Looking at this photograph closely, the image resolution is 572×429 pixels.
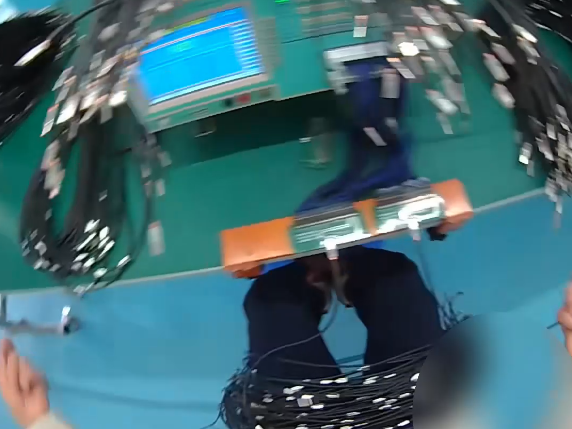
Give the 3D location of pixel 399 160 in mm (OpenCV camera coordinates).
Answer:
(155, -71, 426)

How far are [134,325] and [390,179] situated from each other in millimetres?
1426

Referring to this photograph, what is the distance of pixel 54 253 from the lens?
46.4 cm

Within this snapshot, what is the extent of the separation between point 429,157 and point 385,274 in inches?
9.76

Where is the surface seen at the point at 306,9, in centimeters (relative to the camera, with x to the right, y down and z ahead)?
(2.4, -21.9, 30.3)

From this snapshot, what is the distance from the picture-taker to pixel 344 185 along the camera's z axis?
437mm

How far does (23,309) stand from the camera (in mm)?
985

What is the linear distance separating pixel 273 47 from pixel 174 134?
24.6cm

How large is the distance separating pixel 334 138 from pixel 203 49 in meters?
0.226

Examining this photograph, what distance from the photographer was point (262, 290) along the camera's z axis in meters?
0.568

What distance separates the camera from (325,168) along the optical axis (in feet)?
1.496

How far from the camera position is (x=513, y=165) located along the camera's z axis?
411mm

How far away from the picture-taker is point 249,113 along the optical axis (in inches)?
20.05

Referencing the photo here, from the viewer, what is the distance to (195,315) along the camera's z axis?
1650mm

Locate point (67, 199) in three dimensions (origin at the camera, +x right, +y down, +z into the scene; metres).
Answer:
(-0.402, -0.022, 0.507)

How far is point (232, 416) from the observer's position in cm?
49.8
